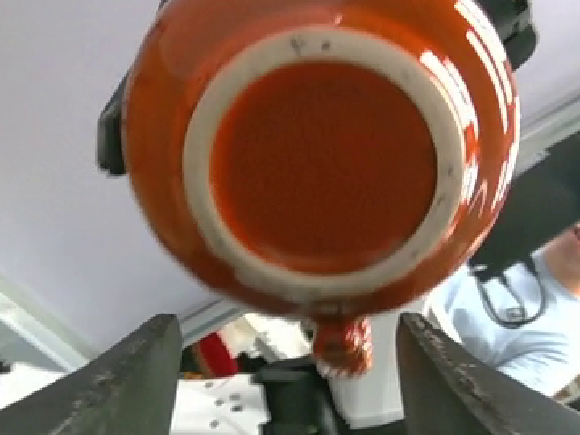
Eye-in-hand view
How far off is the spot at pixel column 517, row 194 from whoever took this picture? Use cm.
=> 81.4 centimeters
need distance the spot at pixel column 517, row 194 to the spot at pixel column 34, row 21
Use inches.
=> 23.3 inches
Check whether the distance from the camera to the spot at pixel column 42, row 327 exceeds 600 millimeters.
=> yes
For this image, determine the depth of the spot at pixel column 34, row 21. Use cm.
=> 58.4 centimeters
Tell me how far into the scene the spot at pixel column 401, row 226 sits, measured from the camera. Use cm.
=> 11.6 centimeters
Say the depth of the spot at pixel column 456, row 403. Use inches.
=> 3.7 inches
